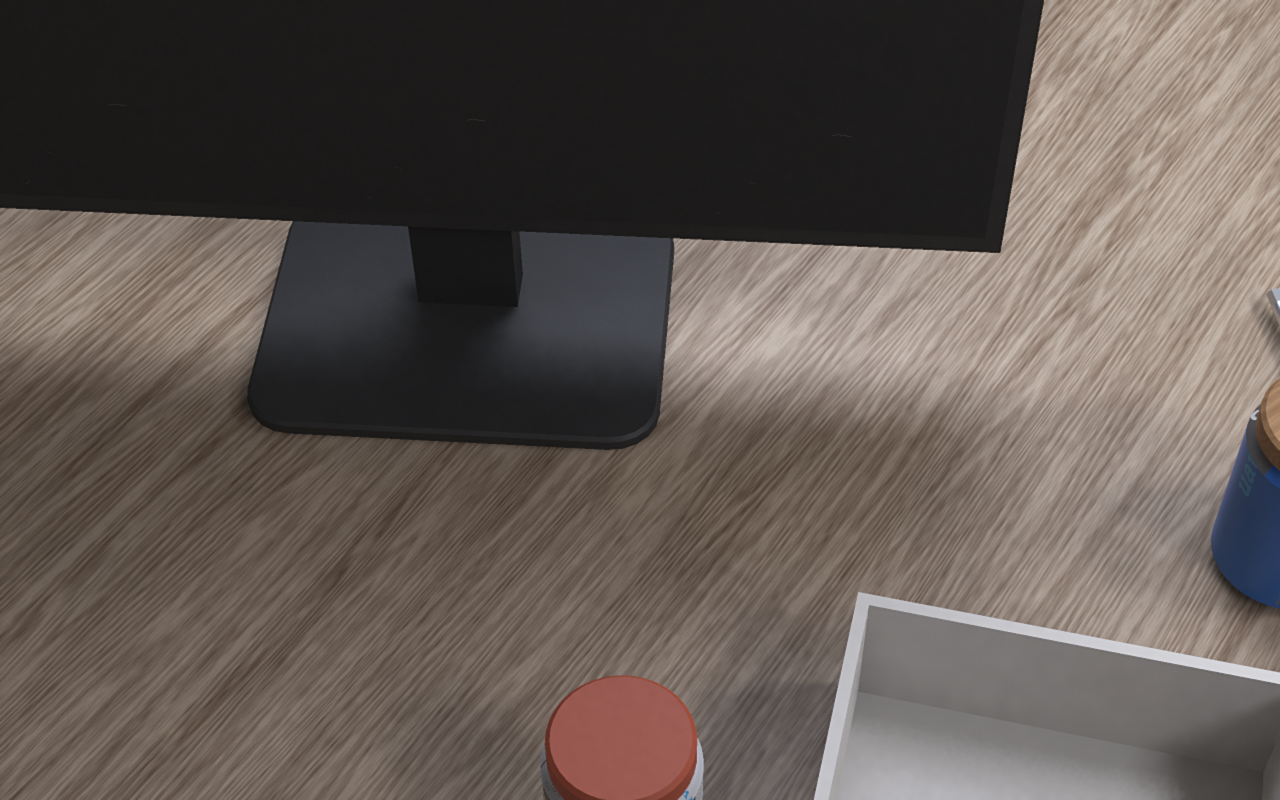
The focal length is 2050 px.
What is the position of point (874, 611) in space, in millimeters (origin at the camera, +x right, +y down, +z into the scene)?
(105, 95, 921)

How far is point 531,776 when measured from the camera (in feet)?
3.115

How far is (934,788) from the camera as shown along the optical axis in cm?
93.9

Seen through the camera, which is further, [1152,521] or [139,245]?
[139,245]

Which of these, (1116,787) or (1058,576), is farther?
(1058,576)

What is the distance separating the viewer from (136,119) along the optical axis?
3.370 feet

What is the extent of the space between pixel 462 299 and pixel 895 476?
256mm

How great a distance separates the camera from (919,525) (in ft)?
3.411

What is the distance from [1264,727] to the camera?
0.916 meters

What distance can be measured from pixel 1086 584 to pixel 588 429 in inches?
10.42

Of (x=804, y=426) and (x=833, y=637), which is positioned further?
(x=804, y=426)

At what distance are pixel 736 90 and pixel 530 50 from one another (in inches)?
3.94

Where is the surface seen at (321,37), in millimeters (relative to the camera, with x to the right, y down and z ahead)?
(-152, -172, 977)

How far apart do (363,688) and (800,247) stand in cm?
36.7

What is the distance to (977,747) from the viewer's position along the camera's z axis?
3.127ft

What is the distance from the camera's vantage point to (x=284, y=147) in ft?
3.393

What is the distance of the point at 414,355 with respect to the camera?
1105mm
